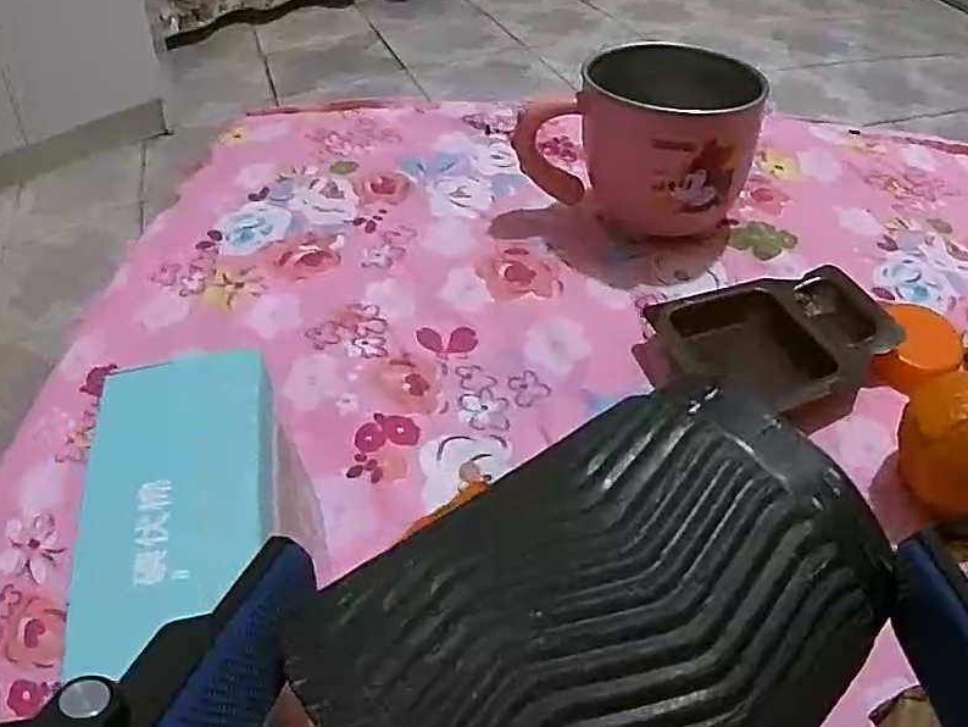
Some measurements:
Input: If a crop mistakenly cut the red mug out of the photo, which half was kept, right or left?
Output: Left
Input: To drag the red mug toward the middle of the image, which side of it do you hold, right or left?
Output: Left
